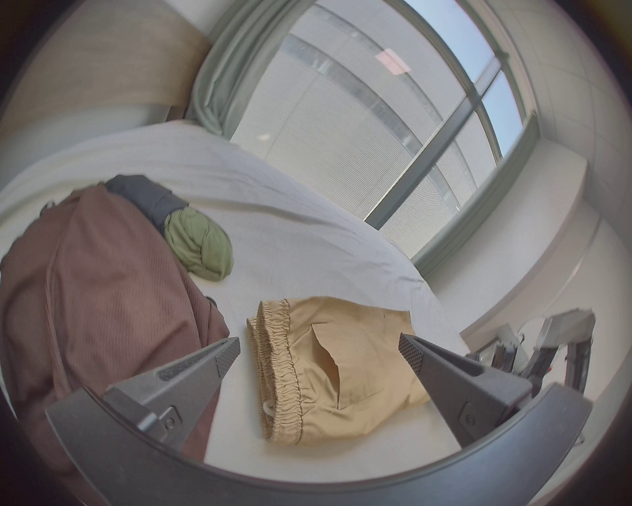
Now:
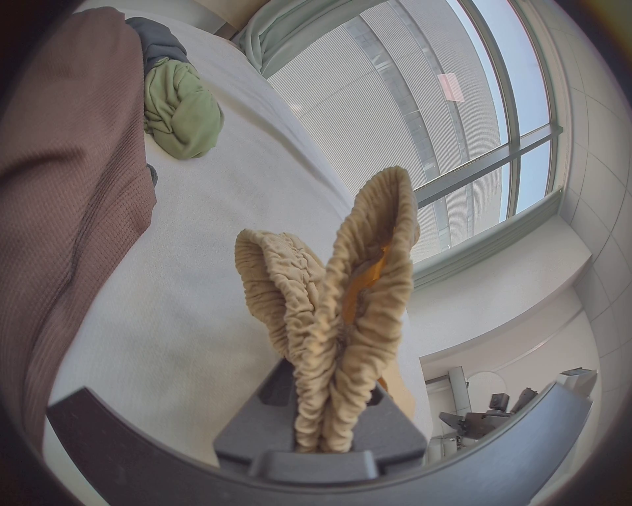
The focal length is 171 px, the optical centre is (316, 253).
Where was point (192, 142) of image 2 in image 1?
[222, 270]
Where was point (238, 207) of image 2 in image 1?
[265, 292]
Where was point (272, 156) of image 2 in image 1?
[269, 232]
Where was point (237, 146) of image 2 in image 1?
[243, 244]
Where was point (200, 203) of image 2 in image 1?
[245, 303]
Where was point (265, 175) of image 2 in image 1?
[270, 254]
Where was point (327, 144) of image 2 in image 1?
[306, 172]
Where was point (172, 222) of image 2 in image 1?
[237, 323]
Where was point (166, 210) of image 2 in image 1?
[231, 318]
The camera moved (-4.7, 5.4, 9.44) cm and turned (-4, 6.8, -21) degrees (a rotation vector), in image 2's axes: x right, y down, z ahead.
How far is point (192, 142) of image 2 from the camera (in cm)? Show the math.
Same point in image 1: (222, 270)
Lens distortion: too large to triangulate
Estimated depth ≈ 11.5 cm
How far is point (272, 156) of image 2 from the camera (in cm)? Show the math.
Same point in image 1: (269, 232)
Lens distortion: too large to triangulate
Estimated depth ≈ 28.1 cm
